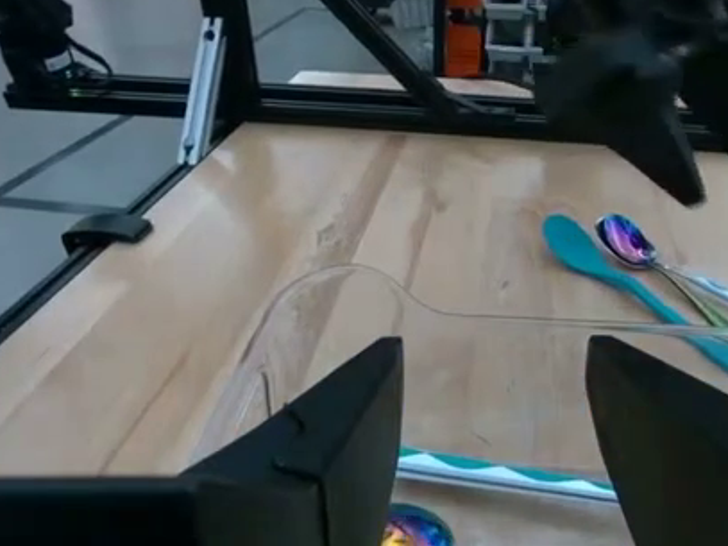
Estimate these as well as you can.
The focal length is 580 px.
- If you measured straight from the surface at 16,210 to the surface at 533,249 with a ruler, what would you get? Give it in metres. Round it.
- 2.23 m
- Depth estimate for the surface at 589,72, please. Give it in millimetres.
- 259 mm
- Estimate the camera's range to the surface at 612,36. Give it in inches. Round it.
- 10 in
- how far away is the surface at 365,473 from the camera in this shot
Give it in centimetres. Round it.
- 8 cm
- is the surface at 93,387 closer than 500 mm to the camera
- Yes
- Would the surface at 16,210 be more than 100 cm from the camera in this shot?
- Yes
